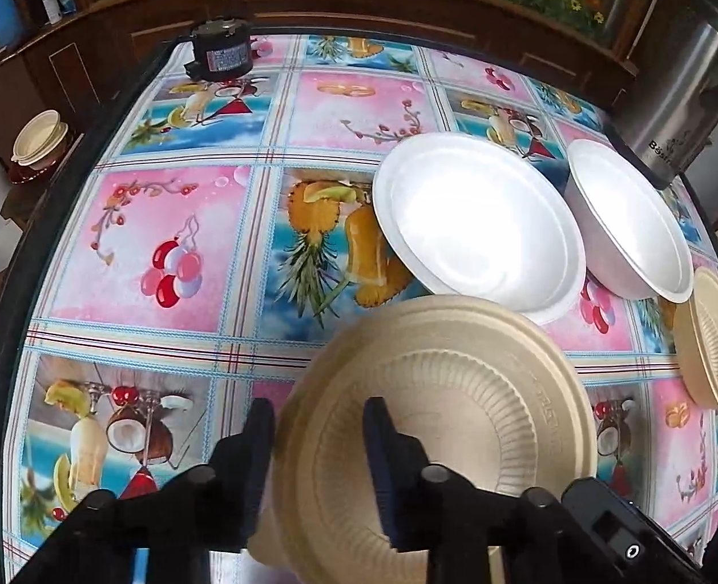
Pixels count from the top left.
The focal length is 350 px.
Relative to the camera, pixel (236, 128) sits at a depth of 0.248 m.
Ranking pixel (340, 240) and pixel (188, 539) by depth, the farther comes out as pixel (340, 240).
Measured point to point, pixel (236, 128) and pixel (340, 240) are 0.136 m apart.
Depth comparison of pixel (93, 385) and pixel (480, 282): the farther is pixel (480, 282).
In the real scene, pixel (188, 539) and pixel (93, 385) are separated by 0.150 m, point to point.
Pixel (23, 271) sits 0.168 m from the camera.
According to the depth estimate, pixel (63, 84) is 0.703 m from the camera.
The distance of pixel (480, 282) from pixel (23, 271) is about 0.320 m.
